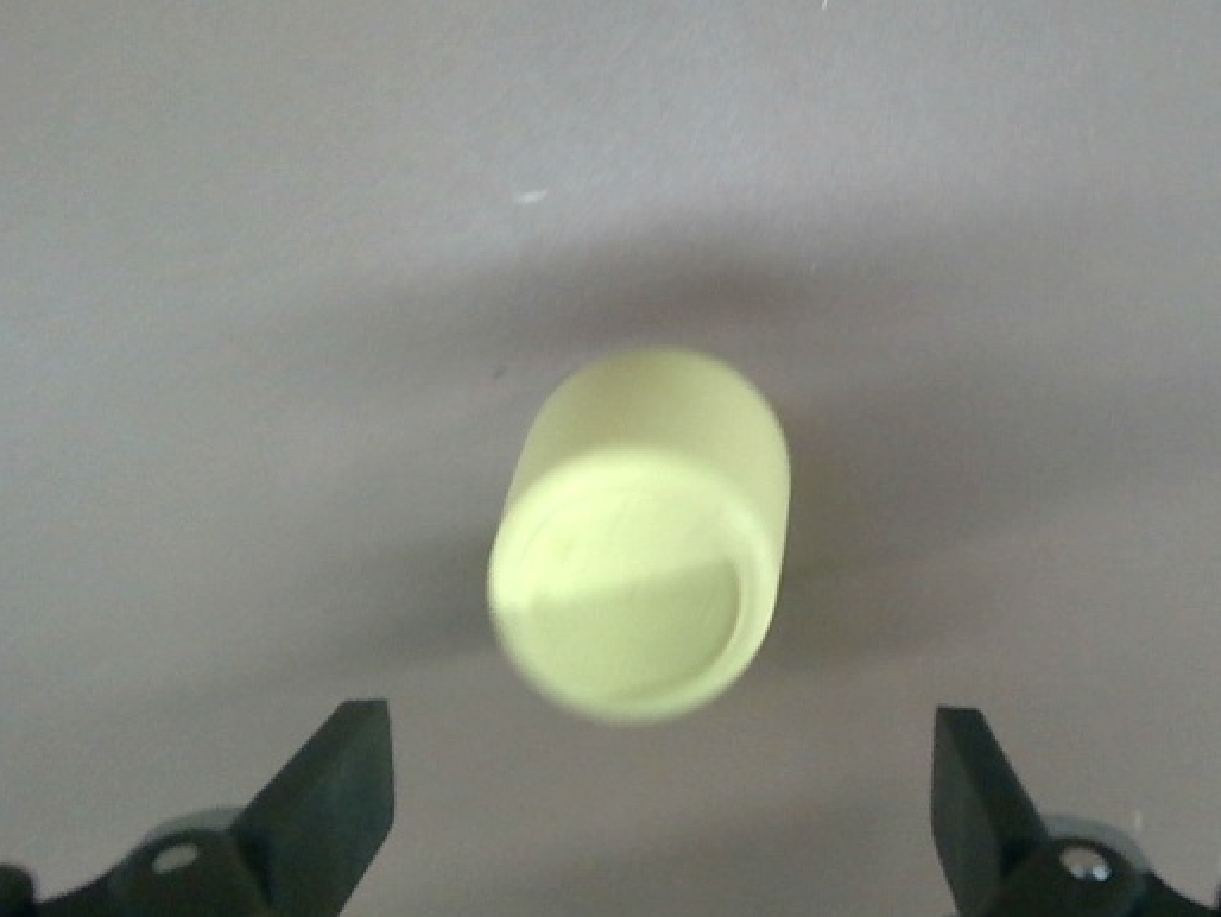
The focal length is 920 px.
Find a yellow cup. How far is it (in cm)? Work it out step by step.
Position in the image: (640, 545)
Endpoints: (507, 500), (779, 568)
Size in pixels = sqrt((779 - 507)**2 + (568 - 500)**2) = 280 px
True size ~ 5.6 cm
Depth = focal length * true size / size in pixels = 920 * 5.6 / 280 = 18.4 cm
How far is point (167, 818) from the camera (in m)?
0.275
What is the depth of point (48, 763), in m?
0.270
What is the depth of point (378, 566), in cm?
26.4
